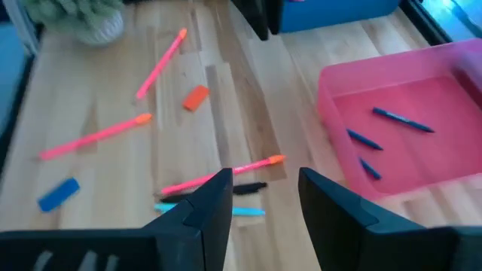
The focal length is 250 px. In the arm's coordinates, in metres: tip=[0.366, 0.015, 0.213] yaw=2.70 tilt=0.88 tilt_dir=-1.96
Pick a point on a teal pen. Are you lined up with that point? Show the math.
Teal pen: at (239, 211)
Where the gripper would land, going straight down: (265, 241)
Offset right in the image ≈ -0.032 m
Offset up in the image ≈ 0.036 m
Image right, in the arm's axes = (cos(yaw), sin(yaw)) = (cos(2.70), sin(2.70)) = (-0.904, 0.427)
Image up, in the arm's axes = (-sin(yaw), cos(yaw)) = (-0.427, -0.904)
Move = offset right × image right + offset up × image up = -0.032 × (-0.904, 0.427) + 0.036 × (-0.427, -0.904) = (0.014, -0.046) m
New position = tip + move = (0.366, 0.015) + (0.014, -0.046) = (0.380, -0.031) m
Length of the move = √(0.014² + (-0.046)²) = 0.048 m
Lined up (within 0.02 m)? 0.048 ≥ 0.02, so no
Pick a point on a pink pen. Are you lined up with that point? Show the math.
Pink pen: at (50, 153)
Where the gripper would land, going straight down: (265, 241)
Offset right in the image ≈ -0.319 m
Offset up in the image ≈ 0.119 m
Image right, in the arm's axes = (cos(yaw), sin(yaw)) = (cos(2.70), sin(2.70)) = (-0.904, 0.427)
Image up, in the arm's axes = (-sin(yaw), cos(yaw)) = (-0.427, -0.904)
Move = offset right × image right + offset up × image up = -0.319 × (-0.904, 0.427) + 0.119 × (-0.427, -0.904) = (0.238, -0.244) m
New position = tip + move = (0.366, 0.015) + (0.238, -0.244) = (0.604, -0.229) m
Length of the move = √(0.238² + (-0.244)²) = 0.341 m
Lined up (within 0.02 m)? 0.341 ≥ 0.02, so no
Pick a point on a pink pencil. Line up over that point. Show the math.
Pink pencil: at (149, 81)
Where the gripper would land, going straight down: (265, 241)
Offset right in the image ≈ -0.193 m
Offset up in the image ≈ 0.253 m
Image right, in the arm's axes = (cos(yaw), sin(yaw)) = (cos(2.70), sin(2.70)) = (-0.904, 0.427)
Image up, in the arm's axes = (-sin(yaw), cos(yaw)) = (-0.427, -0.904)
Move = offset right × image right + offset up × image up = -0.193 × (-0.904, 0.427) + 0.253 × (-0.427, -0.904) = (0.066, -0.311) m
New position = tip + move = (0.366, 0.015) + (0.066, -0.311) = (0.432, -0.296) m
Length of the move = √(0.066² + (-0.311)²) = 0.318 m
Lined up already (within 0.02 m)? 0.318 ≥ 0.02, so no
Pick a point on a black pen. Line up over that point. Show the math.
Black pen: at (379, 111)
Where the gripper would land, going straight down: (265, 241)
Offset right in the image ≈ 0.181 m
Offset up in the image ≈ 0.184 m
Image right, in the arm's axes = (cos(yaw), sin(yaw)) = (cos(2.70), sin(2.70)) = (-0.904, 0.427)
Image up, in the arm's axes = (-sin(yaw), cos(yaw)) = (-0.427, -0.904)
Move = offset right × image right + offset up × image up = 0.181 × (-0.904, 0.427) + 0.184 × (-0.427, -0.904) = (-0.242, -0.089) m
New position = tip + move = (0.366, 0.015) + (-0.242, -0.089) = (0.124, -0.074) m
Length of the move = √((-0.242)² + (-0.089)²) = 0.258 m
Lined up already (within 0.02 m)? 0.258 ≥ 0.02, so no
